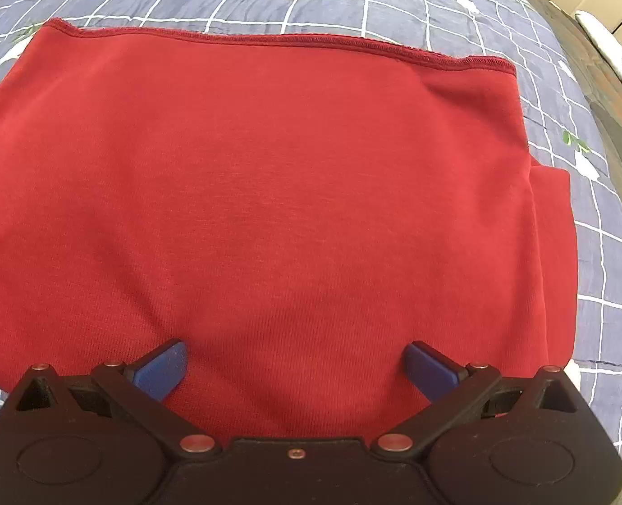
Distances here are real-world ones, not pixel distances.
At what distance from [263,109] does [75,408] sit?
6.80 inches

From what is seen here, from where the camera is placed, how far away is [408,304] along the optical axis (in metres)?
0.150

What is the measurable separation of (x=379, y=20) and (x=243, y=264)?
0.886 ft

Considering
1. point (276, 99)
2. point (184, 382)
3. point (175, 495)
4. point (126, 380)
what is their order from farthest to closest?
point (276, 99) → point (184, 382) → point (126, 380) → point (175, 495)

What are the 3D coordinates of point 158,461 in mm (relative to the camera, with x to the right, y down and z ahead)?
(-26, 36, 46)

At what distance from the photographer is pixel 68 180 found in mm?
141

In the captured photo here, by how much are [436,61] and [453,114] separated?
45mm

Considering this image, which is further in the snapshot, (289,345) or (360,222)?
(360,222)

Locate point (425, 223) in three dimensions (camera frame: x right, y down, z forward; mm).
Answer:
(59, -15, 166)

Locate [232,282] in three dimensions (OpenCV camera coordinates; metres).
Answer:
(-0.034, 0.013, 0.141)

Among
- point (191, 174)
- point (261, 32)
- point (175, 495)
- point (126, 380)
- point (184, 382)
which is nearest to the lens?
point (175, 495)

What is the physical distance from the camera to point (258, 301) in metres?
0.140

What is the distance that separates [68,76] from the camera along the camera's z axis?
168 mm

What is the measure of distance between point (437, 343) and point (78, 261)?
0.172 m

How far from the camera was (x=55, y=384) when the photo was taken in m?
0.064

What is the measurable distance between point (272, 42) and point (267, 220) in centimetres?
14.7

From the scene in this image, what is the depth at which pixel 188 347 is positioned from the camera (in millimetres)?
129

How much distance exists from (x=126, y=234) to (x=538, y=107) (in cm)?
38.1

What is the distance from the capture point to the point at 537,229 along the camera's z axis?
173 mm

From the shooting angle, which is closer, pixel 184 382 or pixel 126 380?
pixel 126 380

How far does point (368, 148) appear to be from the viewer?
0.589 feet

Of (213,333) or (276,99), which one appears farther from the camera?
(276,99)

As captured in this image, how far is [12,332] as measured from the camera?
4.32 inches
